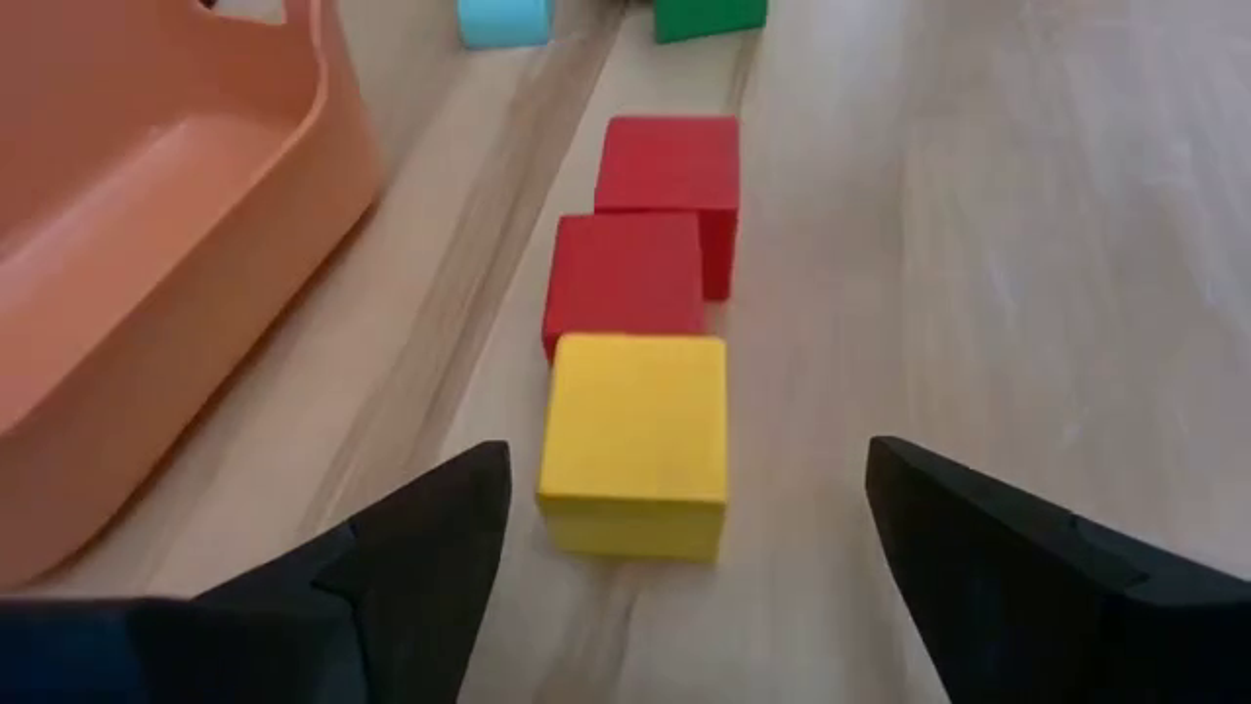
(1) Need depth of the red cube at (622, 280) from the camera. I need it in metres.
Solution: About 0.120 metres.
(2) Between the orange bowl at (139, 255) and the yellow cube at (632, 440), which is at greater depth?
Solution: The orange bowl lies farther out.
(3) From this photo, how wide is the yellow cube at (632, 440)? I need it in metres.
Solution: Close to 0.028 metres.
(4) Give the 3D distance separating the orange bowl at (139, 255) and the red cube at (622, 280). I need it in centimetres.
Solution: Approximately 14.0 centimetres.
